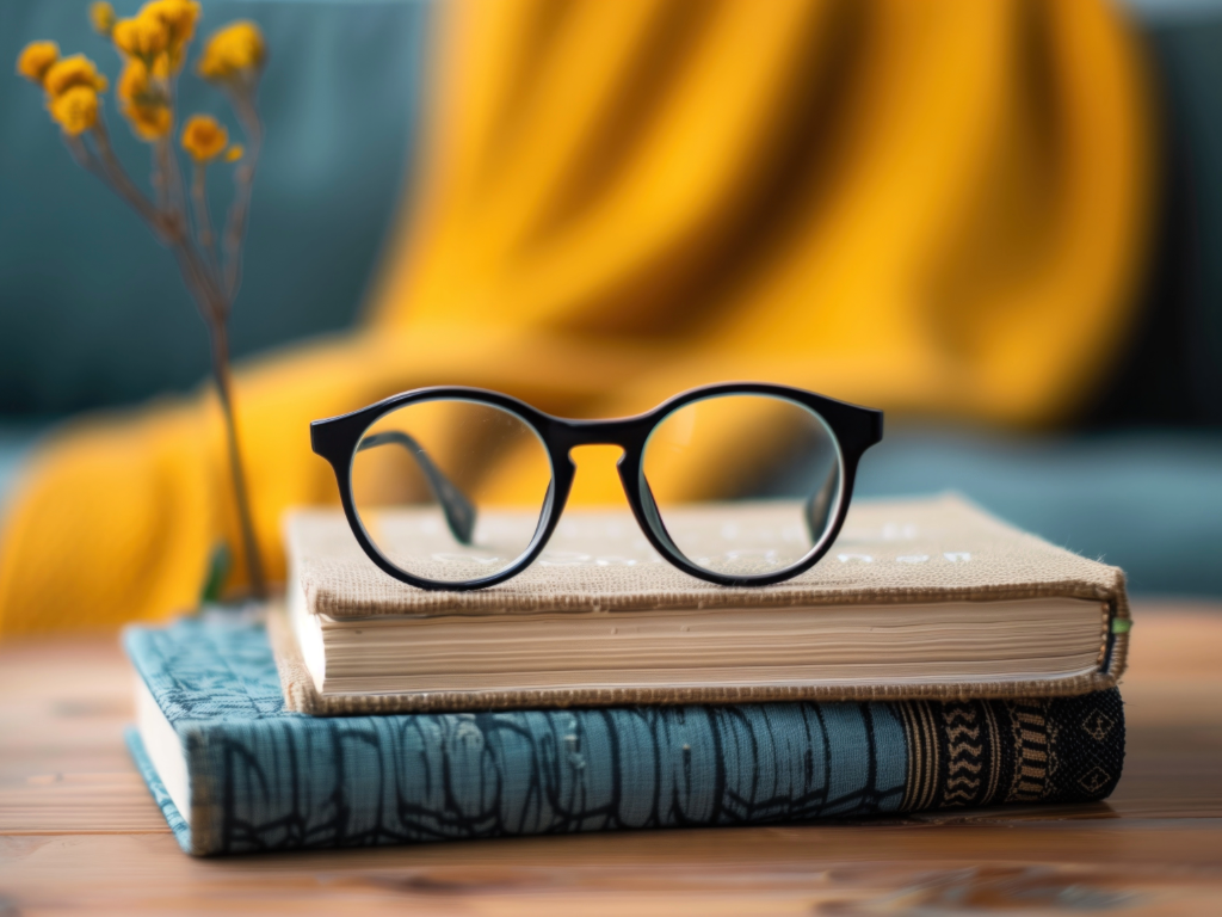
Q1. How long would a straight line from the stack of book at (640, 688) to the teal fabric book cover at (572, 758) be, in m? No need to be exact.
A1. 0.02 m

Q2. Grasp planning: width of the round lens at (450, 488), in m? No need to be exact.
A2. 0.05 m

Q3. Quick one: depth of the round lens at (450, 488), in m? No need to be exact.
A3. 0.48 m

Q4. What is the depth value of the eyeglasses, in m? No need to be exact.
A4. 0.48 m

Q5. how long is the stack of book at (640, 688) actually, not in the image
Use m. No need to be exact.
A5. 0.22 m

